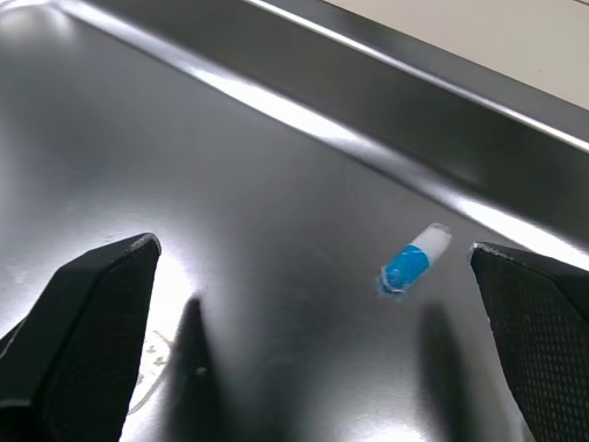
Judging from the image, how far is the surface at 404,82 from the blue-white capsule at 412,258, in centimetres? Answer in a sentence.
The straight-line distance between the surface at 404,82 and the blue-white capsule at 412,258 is 4.9 centimetres.
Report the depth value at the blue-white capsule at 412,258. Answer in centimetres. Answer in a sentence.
The distance from the camera to the blue-white capsule at 412,258 is 12.1 centimetres.
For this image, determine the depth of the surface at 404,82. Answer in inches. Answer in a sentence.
The camera is separated from the surface at 404,82 by 5.0 inches.
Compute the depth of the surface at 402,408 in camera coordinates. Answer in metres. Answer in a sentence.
The distance from the camera to the surface at 402,408 is 0.104 metres.
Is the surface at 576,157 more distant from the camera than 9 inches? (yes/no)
No
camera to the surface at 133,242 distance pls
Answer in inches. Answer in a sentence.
The surface at 133,242 appears at a camera distance of 3.5 inches.
